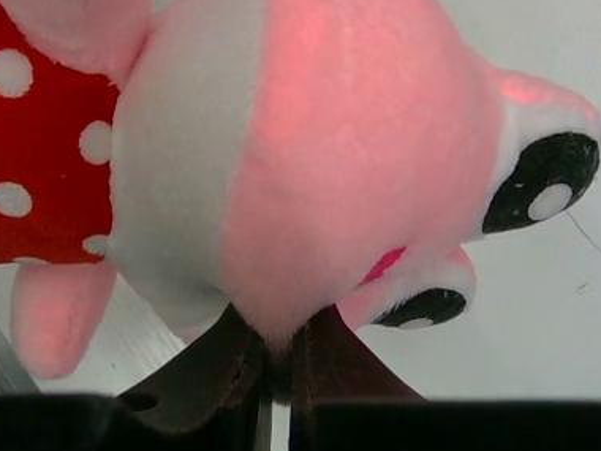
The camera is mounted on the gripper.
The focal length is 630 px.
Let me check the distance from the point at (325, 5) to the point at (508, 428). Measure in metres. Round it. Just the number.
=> 0.08
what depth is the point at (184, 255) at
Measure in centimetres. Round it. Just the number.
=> 12
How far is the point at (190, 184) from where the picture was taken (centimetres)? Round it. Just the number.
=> 11
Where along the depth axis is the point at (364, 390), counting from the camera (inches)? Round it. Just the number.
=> 3
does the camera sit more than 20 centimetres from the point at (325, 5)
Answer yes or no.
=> No
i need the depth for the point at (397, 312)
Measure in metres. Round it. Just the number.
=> 0.14
